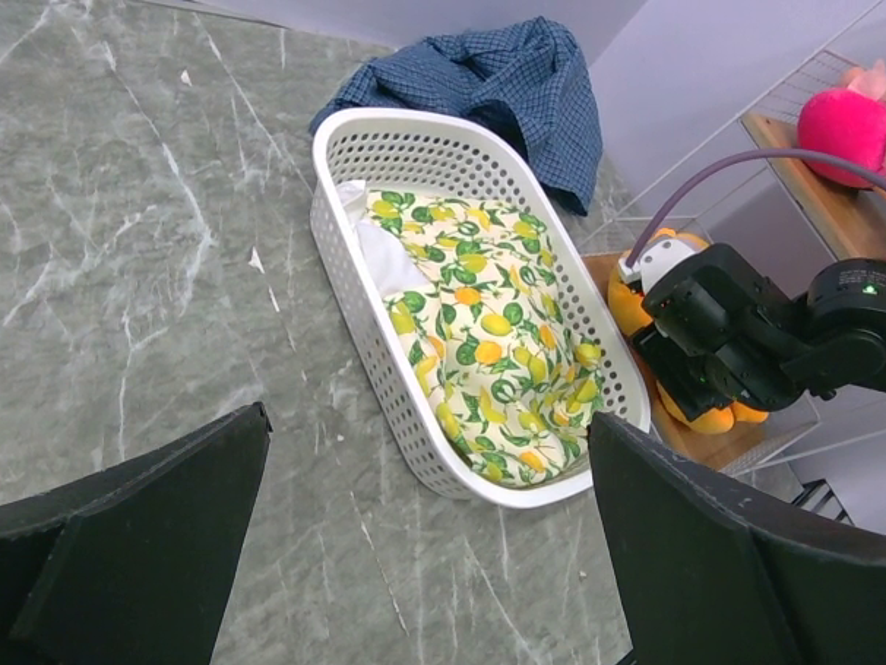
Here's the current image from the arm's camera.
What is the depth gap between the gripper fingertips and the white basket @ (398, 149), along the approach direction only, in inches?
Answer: 15.2 in
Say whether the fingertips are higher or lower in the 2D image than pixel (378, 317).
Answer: lower
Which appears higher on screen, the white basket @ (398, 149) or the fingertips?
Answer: the white basket @ (398, 149)
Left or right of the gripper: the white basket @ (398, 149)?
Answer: left
